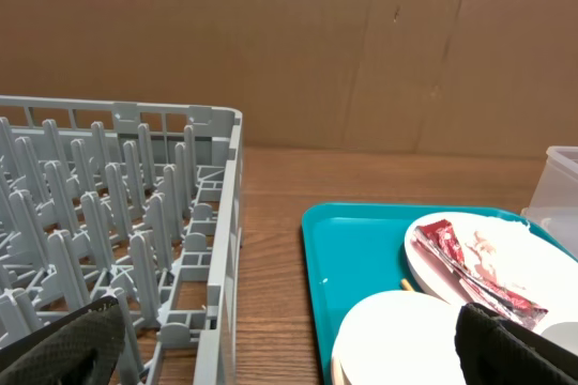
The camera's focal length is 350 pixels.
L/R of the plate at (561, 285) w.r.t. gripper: Right
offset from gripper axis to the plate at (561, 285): Right by 276 millimetres and down by 167 millimetres
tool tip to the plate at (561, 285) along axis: 205 millimetres
